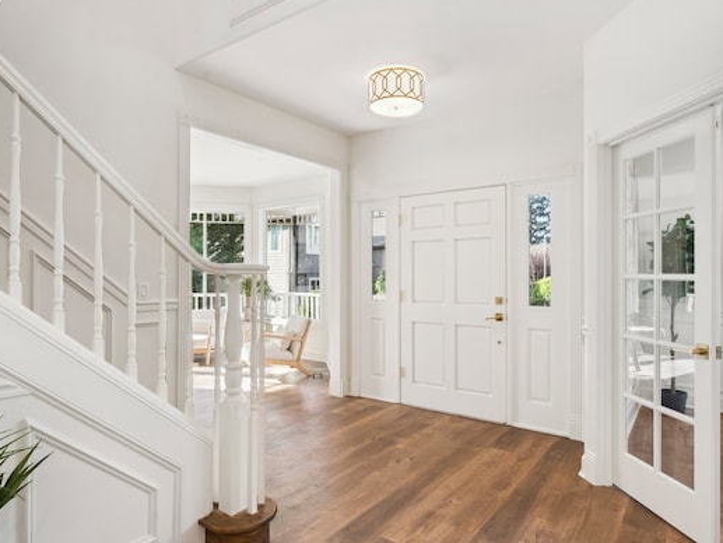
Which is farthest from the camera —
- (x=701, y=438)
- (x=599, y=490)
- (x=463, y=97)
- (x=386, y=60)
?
(x=463, y=97)

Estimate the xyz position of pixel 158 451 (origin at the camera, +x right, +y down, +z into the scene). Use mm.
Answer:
(-802, 715, 1816)

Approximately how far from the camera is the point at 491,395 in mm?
3787

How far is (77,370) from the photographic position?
161 centimetres

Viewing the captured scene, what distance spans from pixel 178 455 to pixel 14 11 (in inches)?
96.4

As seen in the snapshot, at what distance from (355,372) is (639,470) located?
9.17 ft

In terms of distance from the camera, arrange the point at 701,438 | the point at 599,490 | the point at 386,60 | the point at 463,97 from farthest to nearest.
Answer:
1. the point at 463,97
2. the point at 386,60
3. the point at 599,490
4. the point at 701,438

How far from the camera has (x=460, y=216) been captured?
399cm

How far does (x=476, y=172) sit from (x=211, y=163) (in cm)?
345

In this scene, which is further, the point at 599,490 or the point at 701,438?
the point at 599,490

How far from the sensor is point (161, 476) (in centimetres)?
183

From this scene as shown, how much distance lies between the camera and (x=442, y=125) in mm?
4071

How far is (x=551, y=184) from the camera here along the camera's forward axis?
350 cm

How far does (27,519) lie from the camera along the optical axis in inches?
59.2

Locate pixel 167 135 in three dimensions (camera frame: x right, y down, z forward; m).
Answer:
(-1.31, -0.92, 3.15)

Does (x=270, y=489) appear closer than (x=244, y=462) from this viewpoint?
No

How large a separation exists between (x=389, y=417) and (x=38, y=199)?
2.95m

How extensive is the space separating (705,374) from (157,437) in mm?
2377

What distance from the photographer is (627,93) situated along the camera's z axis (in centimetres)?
239

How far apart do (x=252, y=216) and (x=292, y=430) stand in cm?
433

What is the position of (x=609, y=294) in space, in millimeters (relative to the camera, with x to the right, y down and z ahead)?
(1447, 135, 2550)

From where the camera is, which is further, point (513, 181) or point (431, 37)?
point (513, 181)

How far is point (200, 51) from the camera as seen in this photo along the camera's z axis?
3.04m
